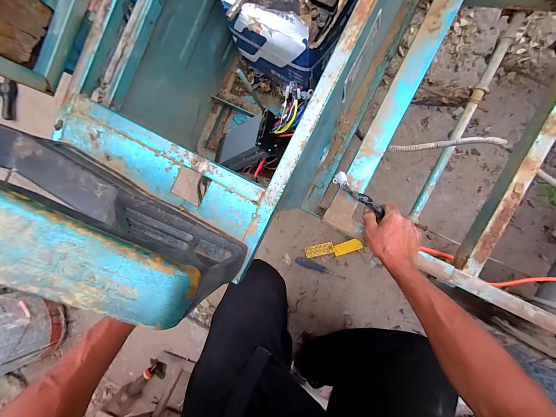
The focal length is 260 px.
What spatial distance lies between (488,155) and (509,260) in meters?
0.333

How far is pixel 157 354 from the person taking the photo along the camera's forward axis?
1.013 m

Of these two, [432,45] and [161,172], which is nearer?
[161,172]

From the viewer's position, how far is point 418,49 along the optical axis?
0.505 metres

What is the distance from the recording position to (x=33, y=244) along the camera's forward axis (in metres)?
0.155

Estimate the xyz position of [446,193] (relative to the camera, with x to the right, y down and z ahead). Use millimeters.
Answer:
(522, -47, 818)

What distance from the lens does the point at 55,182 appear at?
300mm

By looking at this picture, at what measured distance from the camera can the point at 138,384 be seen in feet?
3.300

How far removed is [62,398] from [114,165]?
0.986ft

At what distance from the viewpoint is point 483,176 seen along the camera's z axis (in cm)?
80.3

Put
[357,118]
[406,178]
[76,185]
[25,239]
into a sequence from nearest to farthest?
[25,239] → [76,185] → [357,118] → [406,178]

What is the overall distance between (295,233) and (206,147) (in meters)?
0.412

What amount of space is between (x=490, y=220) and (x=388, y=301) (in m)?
0.452

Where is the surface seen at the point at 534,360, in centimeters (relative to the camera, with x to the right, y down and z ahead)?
(43.5, 25.8, 44.2)

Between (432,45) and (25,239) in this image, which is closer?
(25,239)

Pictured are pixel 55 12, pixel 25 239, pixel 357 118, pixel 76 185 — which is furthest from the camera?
pixel 357 118

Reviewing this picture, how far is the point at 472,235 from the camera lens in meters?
0.526

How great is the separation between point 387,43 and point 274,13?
298 mm

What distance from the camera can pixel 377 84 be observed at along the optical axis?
23.45 inches

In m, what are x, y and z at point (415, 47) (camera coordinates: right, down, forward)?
(0.263, -0.307, 0.507)

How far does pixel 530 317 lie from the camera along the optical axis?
0.482 metres

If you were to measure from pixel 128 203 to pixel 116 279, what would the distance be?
130 millimetres
